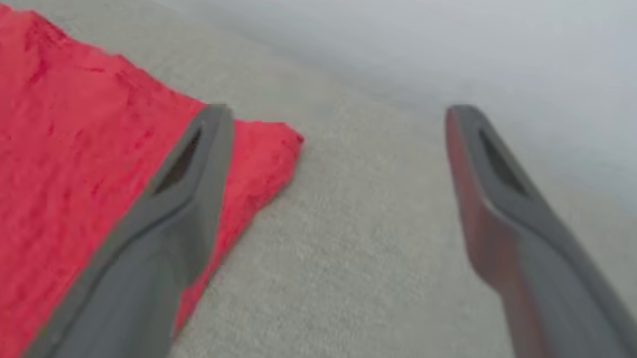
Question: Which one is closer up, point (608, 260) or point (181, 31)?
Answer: point (608, 260)

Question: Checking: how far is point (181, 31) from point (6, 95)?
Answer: 14.5 cm

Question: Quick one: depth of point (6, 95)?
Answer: 38.4 cm

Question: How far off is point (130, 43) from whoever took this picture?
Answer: 44.1 cm

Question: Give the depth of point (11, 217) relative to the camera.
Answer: 33.0 cm

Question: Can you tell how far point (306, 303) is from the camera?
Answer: 32.4 cm

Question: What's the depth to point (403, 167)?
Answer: 39.8 cm

